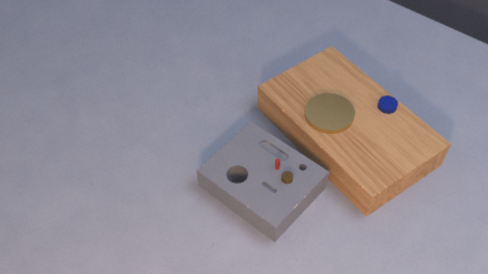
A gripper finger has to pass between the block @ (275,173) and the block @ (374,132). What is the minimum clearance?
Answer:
9 mm
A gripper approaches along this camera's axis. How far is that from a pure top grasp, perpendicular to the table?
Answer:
39 deg
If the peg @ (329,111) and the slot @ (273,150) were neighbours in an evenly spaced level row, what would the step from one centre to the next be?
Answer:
76 mm
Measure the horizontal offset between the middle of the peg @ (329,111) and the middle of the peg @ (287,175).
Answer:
95 mm
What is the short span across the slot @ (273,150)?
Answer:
11 mm
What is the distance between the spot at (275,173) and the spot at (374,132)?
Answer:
119 mm
